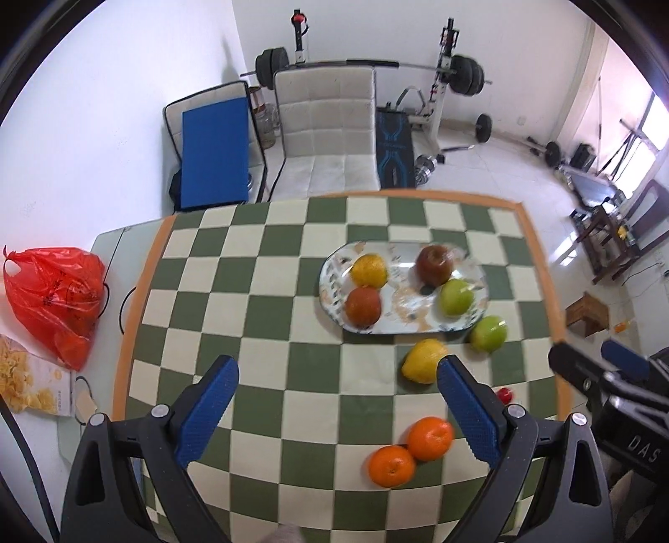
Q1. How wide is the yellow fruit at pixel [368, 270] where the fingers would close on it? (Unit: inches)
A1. 2.2 inches.

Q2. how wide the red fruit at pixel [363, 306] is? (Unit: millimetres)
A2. 52 millimetres.

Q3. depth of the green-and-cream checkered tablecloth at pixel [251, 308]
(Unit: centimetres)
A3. 40.7 centimetres.

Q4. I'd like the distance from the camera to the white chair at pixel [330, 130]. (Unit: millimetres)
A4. 935 millimetres.

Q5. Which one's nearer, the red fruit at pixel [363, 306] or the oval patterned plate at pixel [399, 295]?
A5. The red fruit.

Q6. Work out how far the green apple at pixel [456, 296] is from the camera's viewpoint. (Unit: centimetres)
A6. 34.4 centimetres.

